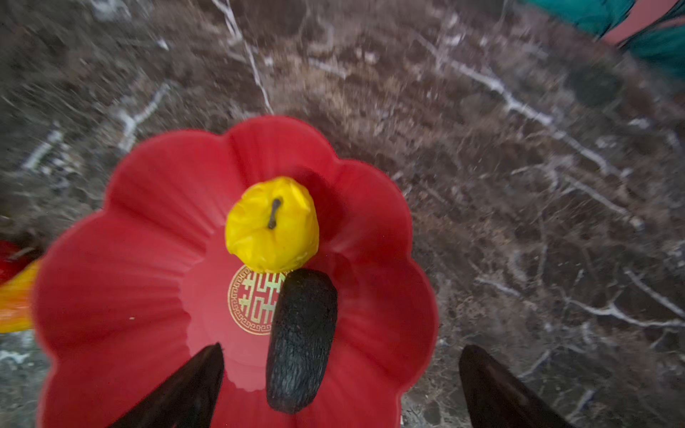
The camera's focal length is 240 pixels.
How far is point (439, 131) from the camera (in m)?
0.259
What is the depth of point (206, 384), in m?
0.084
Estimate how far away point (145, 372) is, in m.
0.165
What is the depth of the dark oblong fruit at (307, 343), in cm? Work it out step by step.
Physical size ≈ 4.2 cm
Endpoints: (270, 335), (330, 348)
Apparent size = √((330 − 270)² + (348 − 335)²) = 61 px
Depth = focal length × physical size ÷ apparent size = 240 × 4.2 ÷ 61 = 16.5 cm
